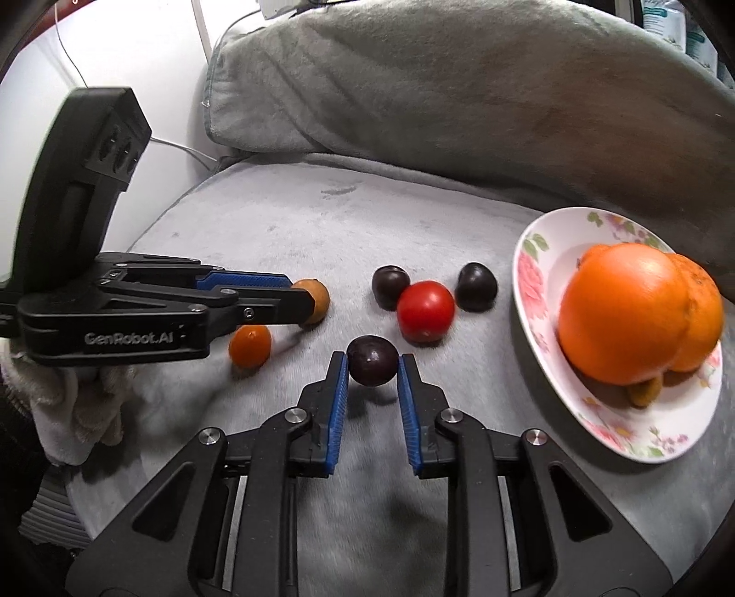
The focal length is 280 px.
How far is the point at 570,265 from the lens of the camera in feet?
0.51

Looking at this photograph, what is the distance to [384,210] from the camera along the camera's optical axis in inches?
9.14

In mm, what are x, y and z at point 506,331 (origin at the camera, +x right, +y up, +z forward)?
(78, -24, 146)

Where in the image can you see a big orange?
[617, 312]

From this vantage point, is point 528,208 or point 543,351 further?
point 528,208

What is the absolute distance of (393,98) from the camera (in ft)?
0.68

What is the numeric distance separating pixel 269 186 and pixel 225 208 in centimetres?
5.7

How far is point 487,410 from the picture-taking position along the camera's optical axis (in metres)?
0.12

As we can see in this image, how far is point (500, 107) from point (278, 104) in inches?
10.13

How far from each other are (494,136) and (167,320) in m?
0.24

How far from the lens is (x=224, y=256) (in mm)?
227

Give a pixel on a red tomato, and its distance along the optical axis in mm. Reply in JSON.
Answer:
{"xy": [426, 311], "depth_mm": 136}

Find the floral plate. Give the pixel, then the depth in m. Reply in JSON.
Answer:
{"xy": [542, 285], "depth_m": 0.140}

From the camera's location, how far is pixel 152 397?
0.466 feet

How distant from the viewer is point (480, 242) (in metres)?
0.19

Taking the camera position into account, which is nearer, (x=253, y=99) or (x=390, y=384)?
(x=390, y=384)

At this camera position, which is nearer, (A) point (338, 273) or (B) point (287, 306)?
(B) point (287, 306)

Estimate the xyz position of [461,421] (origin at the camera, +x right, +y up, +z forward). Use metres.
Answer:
(0.027, -0.039, 0.074)

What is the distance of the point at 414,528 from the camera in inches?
3.46

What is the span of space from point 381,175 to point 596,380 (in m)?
0.27
